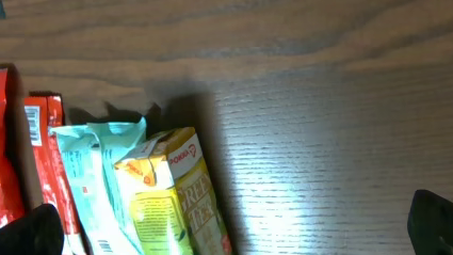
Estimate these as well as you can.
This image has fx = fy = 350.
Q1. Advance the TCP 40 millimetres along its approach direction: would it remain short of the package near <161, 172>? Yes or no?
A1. Yes

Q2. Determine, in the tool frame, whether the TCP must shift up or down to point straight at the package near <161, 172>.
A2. Down

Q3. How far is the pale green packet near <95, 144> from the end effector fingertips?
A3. 184 millimetres

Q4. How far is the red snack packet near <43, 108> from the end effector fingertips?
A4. 240 millimetres

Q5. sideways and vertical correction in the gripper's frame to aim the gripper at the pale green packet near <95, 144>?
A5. 96 millimetres left / 63 millimetres down

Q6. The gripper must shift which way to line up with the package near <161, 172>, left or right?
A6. Left

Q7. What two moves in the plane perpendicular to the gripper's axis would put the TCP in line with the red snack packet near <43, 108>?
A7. 150 millimetres left / 51 millimetres down

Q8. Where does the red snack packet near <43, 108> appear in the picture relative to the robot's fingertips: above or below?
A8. Above

